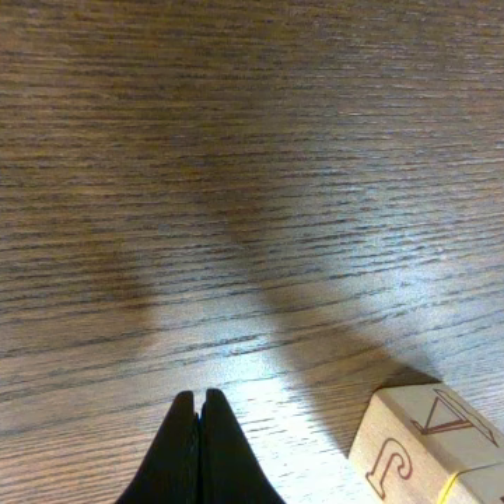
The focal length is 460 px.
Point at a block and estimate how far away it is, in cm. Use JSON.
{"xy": [424, 438], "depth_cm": 11.9}
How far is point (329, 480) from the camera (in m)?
0.149
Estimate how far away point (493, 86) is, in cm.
10.5
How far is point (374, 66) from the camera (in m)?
0.094
